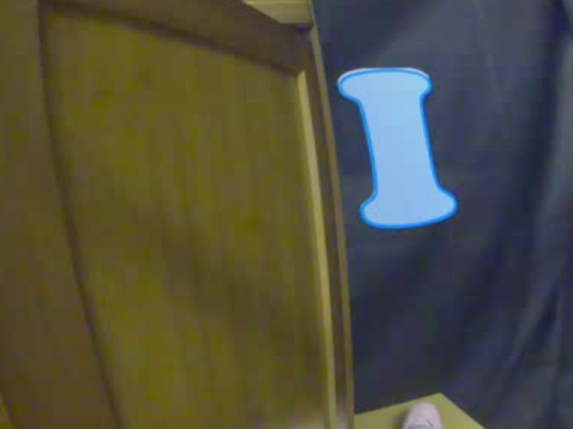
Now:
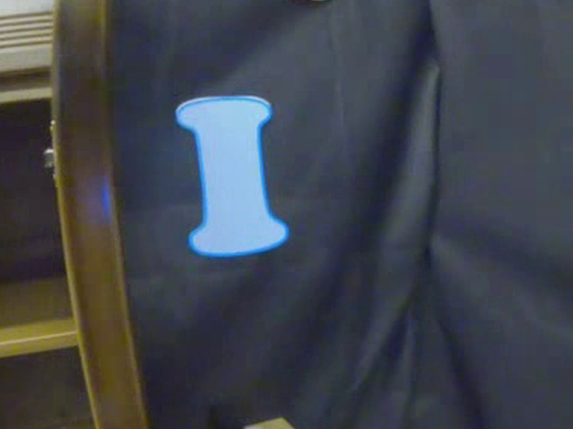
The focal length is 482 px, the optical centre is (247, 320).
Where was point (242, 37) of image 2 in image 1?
[390, 9]
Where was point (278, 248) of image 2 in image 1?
[447, 220]
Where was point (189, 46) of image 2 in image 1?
[340, 18]
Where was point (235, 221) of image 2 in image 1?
[403, 192]
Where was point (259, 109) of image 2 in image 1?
[419, 81]
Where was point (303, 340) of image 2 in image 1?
[465, 314]
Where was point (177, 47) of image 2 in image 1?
[329, 19]
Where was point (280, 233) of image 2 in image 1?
[449, 205]
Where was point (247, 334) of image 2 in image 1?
[415, 308]
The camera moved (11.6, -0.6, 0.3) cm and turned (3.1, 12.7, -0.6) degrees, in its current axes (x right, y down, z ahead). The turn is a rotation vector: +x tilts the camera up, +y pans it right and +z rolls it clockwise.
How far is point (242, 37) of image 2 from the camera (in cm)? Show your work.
Match in image 1: (390, 9)
Lens distortion: too large to triangulate
Depth ≈ 72.3 cm
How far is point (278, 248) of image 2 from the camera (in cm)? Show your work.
Match in image 1: (447, 220)
Lens distortion: too large to triangulate
Depth ≈ 86.2 cm
